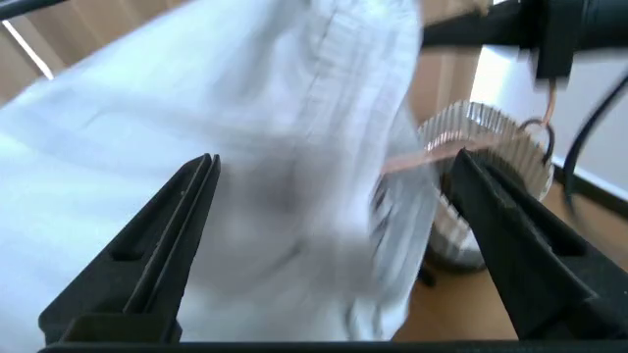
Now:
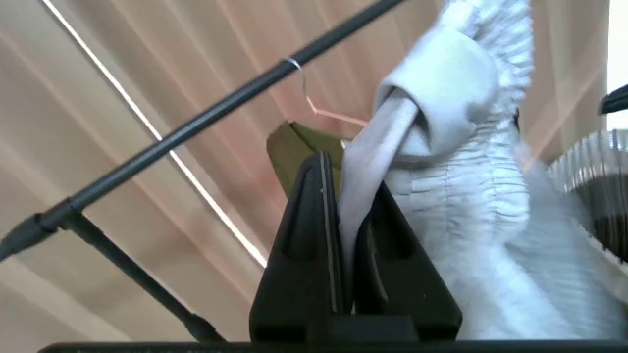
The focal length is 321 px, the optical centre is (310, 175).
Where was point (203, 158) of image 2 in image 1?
[56, 43]
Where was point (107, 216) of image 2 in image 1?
out of view
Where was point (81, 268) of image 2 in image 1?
out of view
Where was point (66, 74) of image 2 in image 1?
out of view
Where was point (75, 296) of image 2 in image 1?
out of view
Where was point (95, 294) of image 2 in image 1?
out of view
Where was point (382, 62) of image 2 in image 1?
out of view
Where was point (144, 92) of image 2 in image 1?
out of view
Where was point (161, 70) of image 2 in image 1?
out of view
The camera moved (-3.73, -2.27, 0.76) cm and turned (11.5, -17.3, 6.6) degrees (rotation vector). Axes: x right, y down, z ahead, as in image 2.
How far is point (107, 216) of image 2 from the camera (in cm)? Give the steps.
In image 1: out of view, so can't triangulate
Depth ≈ 61.0 cm
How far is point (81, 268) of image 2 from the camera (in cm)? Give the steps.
In image 1: out of view, so can't triangulate
Depth ≈ 62.4 cm
